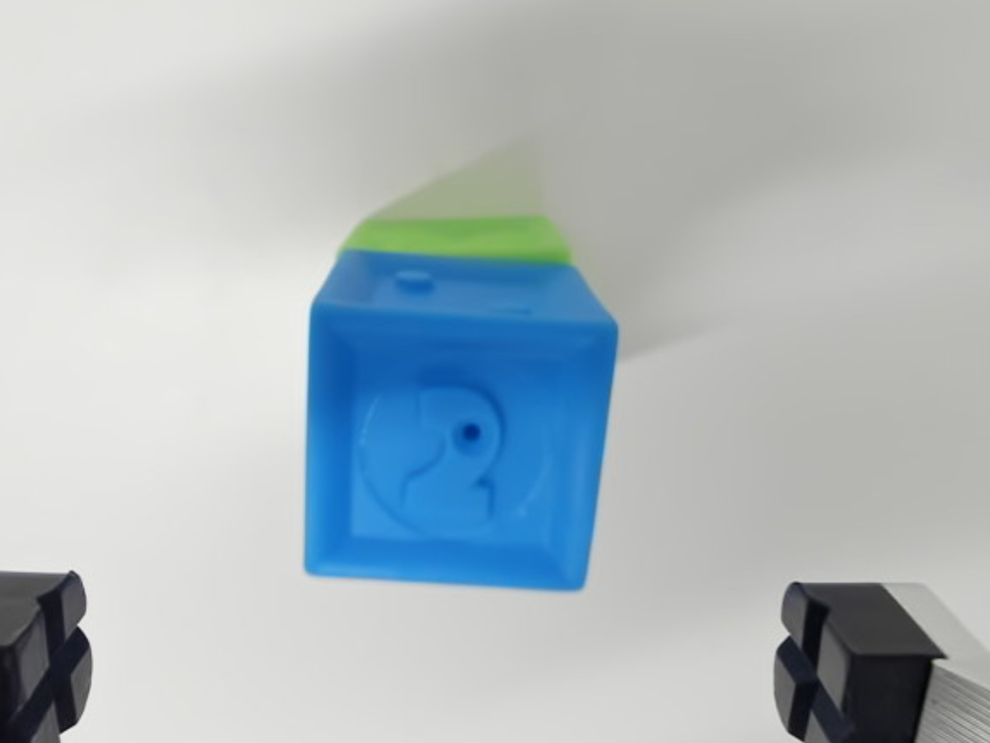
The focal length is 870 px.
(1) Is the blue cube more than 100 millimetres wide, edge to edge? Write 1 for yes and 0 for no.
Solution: 0
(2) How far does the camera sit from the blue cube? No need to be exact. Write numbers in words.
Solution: One hundred fifty-six millimetres.
